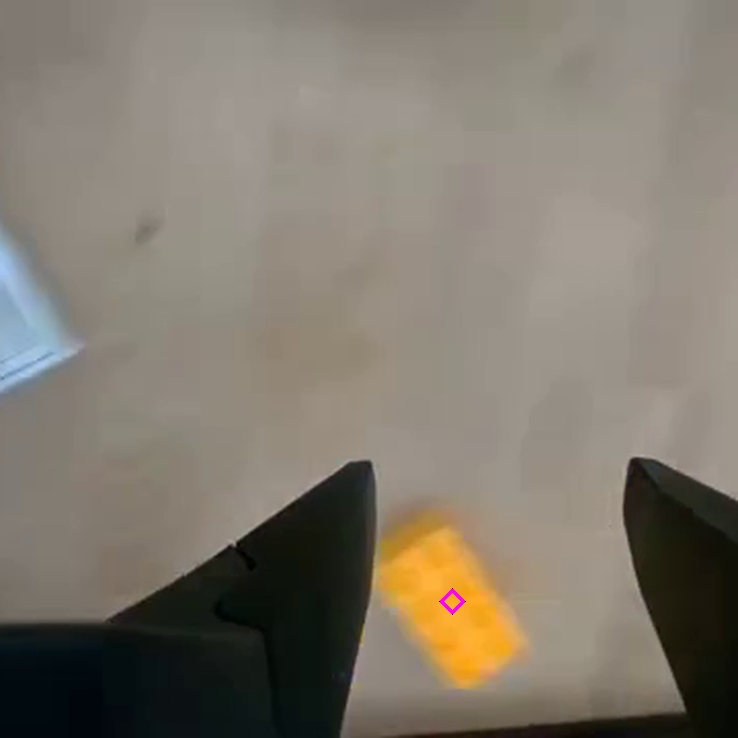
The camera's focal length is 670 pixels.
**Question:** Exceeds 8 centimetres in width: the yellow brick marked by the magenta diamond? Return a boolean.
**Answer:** false

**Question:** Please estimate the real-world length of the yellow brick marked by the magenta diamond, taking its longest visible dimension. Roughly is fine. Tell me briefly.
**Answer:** Best guess, 7 centimetres.

